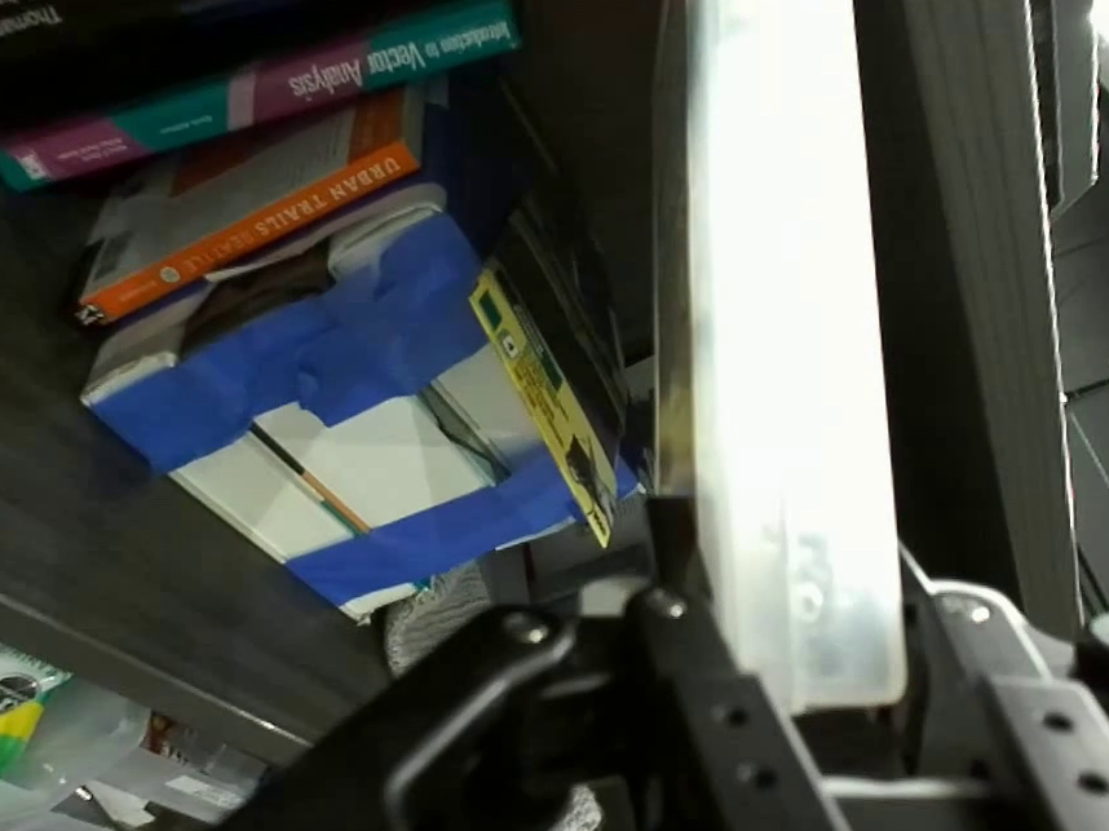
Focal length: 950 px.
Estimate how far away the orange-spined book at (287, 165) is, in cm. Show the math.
Real size ≈ 17.4 cm
Edges: (85, 267), (421, 99)
Size in pixels = √((421 - 85)² + (267 - 99)²) = 376 px
Distance from the camera = focal length × real size / size in pixels = 950 × 17.4 / 376 = 44.0 cm
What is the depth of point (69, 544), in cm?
37.8
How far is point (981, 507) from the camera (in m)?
0.399
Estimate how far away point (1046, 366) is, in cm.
31.1
